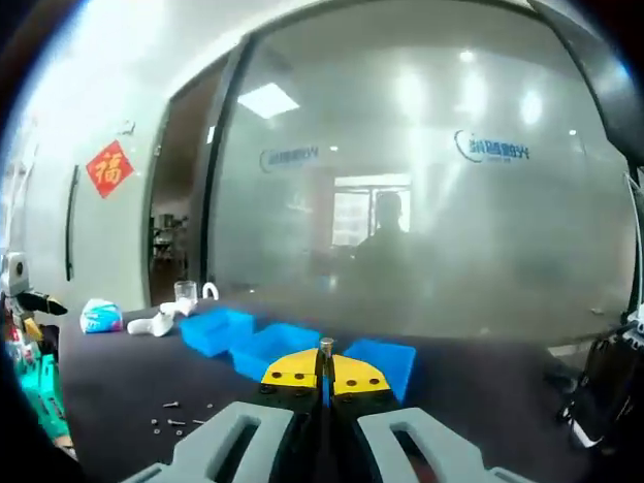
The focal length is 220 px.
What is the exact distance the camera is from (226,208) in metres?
0.828

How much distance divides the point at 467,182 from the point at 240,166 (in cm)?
78.5

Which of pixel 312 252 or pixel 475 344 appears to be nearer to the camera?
pixel 475 344

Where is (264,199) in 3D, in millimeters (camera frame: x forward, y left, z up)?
(737, 199, 146)

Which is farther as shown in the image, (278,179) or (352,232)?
(278,179)

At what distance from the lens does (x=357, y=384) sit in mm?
73

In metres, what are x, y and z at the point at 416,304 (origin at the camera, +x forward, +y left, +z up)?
(0.521, -0.247, -0.166)

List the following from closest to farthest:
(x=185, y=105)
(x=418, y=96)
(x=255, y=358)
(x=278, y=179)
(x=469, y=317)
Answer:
(x=255, y=358) → (x=469, y=317) → (x=418, y=96) → (x=278, y=179) → (x=185, y=105)

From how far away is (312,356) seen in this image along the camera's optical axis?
0.095m

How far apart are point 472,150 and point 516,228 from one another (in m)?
0.240

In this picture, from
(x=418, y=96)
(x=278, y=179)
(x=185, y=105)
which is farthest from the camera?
(x=185, y=105)

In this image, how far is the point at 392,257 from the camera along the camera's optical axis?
0.551 meters

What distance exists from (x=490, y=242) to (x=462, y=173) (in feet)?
0.625

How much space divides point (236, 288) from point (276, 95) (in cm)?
79.2

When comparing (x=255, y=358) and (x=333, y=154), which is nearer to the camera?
(x=255, y=358)

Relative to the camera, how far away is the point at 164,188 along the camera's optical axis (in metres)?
1.231

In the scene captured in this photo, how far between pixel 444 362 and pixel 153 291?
188.4 cm

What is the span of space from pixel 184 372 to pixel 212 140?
91.8cm

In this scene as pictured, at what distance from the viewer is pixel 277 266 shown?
712mm

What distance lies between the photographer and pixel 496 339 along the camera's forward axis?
0.409 meters

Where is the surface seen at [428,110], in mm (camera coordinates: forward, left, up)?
(495, -302, 381)

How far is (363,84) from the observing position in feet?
1.890

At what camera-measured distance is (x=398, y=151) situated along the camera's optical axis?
54.0 centimetres
